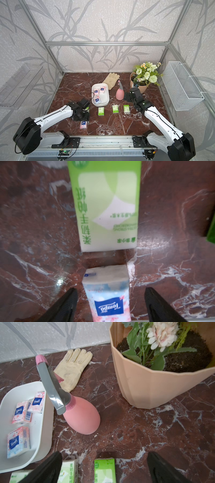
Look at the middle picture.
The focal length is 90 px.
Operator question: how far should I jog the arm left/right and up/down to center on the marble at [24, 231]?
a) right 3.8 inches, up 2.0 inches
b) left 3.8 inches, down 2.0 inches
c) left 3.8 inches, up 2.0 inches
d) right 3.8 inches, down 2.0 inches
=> c) left 3.8 inches, up 2.0 inches
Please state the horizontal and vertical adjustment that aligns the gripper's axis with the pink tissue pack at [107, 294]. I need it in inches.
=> Left 0.2 inches, down 0.4 inches
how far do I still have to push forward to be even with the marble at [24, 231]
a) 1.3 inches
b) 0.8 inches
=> a) 1.3 inches
